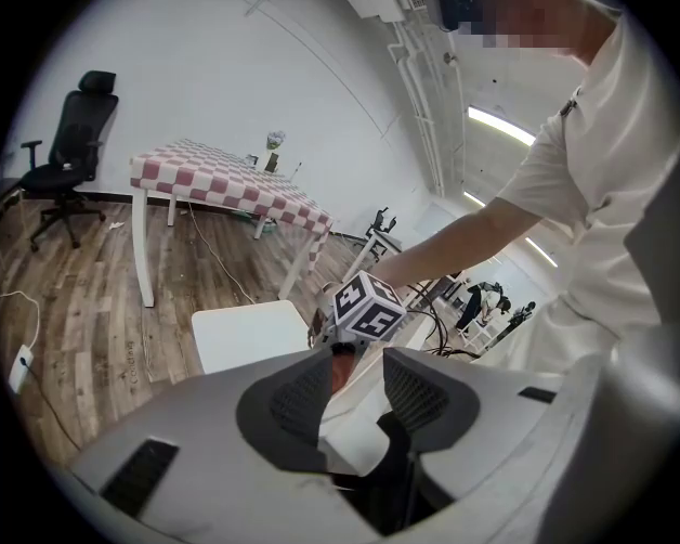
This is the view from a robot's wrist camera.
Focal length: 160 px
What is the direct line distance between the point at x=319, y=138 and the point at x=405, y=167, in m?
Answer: I get 2.09 meters.
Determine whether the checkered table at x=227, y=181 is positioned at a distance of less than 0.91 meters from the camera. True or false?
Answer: true
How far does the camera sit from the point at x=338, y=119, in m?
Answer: Its depth is about 1.54 meters.
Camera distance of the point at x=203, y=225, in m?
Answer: Looks like 1.27 meters.
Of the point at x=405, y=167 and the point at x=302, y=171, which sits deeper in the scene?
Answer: The point at x=405, y=167 is deeper.
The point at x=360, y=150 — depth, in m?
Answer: 2.03 meters or so.
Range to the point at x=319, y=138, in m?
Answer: Its depth is about 1.60 meters.
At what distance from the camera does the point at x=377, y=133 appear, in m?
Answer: It's 1.96 meters away.
